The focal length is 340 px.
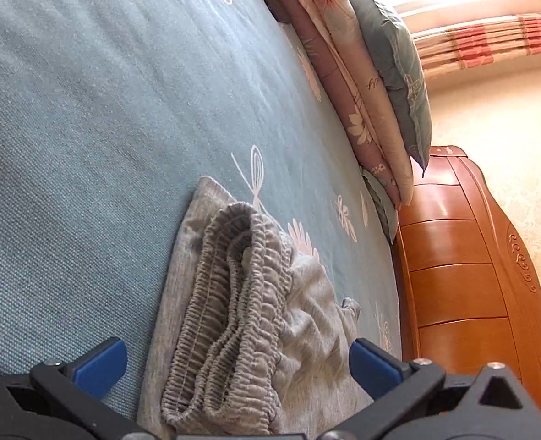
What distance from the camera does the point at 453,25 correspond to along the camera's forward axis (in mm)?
1975

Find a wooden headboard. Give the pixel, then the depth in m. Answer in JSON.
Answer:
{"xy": [472, 295], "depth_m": 1.163}

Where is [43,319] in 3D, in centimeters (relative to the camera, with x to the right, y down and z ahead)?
(-8.8, 3.7, 10.7)

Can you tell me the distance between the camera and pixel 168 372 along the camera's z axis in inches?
5.85

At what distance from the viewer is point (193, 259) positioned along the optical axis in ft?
0.619

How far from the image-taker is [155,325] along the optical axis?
0.522ft

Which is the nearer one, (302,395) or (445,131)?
(302,395)

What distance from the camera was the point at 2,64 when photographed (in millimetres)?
108

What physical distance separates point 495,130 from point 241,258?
2357 mm

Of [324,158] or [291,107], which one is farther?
[324,158]

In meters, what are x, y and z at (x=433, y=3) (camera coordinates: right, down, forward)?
(1.257, -1.667, 1.995)

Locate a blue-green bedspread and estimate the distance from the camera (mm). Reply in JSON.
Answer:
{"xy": [36, 134], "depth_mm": 123}

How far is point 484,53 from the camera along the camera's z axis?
2002 millimetres

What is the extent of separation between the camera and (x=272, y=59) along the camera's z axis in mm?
513

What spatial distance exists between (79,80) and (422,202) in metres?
1.659

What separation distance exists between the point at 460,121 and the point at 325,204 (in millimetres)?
2086

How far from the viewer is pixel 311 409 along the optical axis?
228mm

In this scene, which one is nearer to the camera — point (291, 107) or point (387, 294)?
point (291, 107)

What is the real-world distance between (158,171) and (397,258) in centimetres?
136.1
